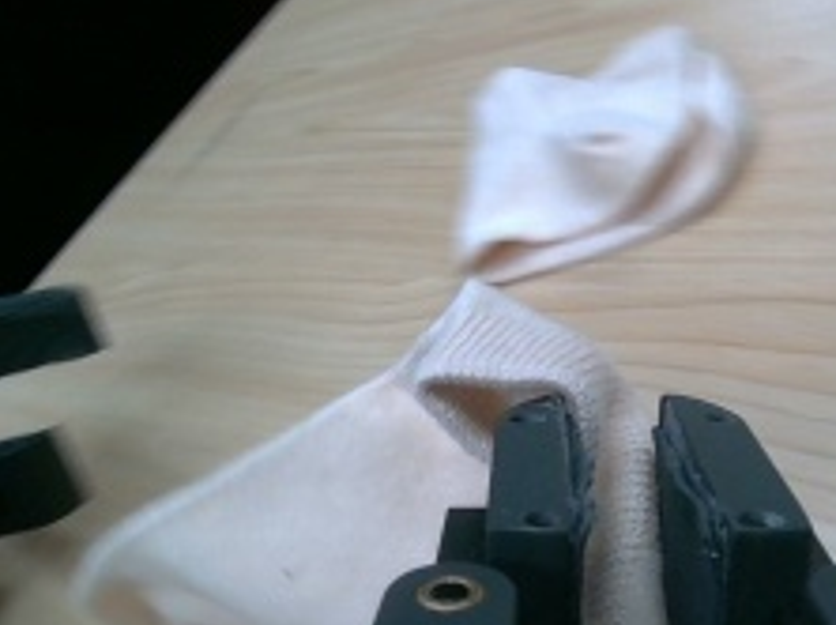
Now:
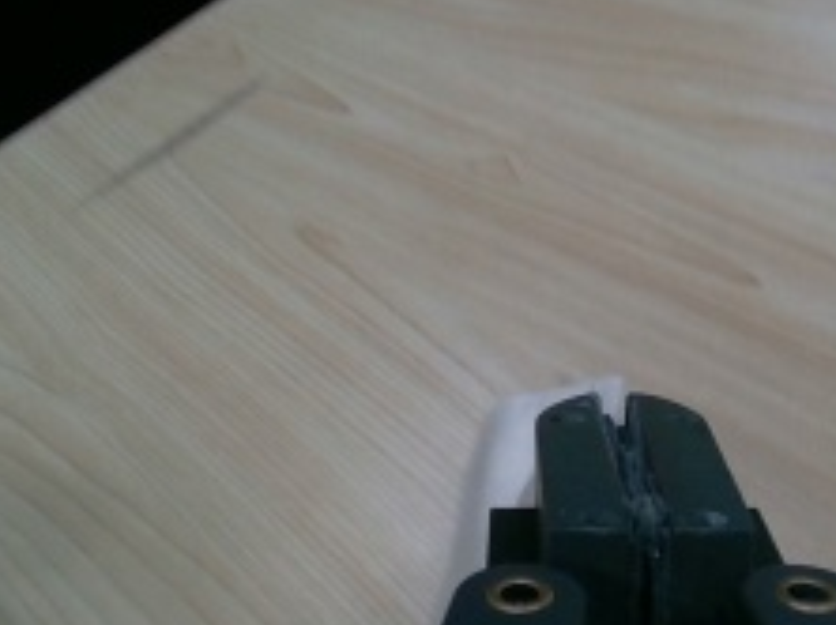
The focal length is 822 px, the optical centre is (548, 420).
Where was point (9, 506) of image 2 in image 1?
[172, 319]
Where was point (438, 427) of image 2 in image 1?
[412, 159]
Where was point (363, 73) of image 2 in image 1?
[327, 50]
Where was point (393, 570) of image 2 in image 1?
[401, 222]
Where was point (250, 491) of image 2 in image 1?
[310, 240]
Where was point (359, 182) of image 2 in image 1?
[338, 94]
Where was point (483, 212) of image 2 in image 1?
[416, 66]
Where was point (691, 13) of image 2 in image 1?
out of view
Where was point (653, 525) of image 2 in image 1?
on the gripper
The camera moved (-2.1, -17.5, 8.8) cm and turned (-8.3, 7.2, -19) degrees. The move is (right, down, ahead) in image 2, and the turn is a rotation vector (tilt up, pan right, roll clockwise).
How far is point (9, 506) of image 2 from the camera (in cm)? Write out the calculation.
Same point in image 1: (172, 319)
Lens distortion: small
With the camera's turn undone = (172, 319) rotated by (8.3, -7.2, 19) degrees = (103, 36)
Disparity in y = 36 - 506 = -470 px
Pixels from centre = 36 - 420 = -384 px
Depth = (focal length * move down - pixels from centre * move ahead) / disparity = (822 * (-17.5) - (-384) * 8.8) / (-470) = (-14385 - (-3379.2)) / (-470) = -11005.8 / (-470) = 23.4 cm
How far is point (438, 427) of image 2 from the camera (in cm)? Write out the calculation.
Same point in image 1: (412, 159)
Lens distortion: small
With the camera's turn undone = (412, 159) rotated by (8.3, -7.2, 19) degrees = (415, -37)
Disparity in y = -37 - 427 = -464 px
Pixels from centre = -37 - 420 = -457 px
Depth = (focal length * move down - pixels from centre * move ahead) / disparity = (822 * (-17.5) - (-457) * 8.8) / (-464) = (-14385 - (-4021.6)) / (-464) = -10363.4 / (-464) = 22.3 cm
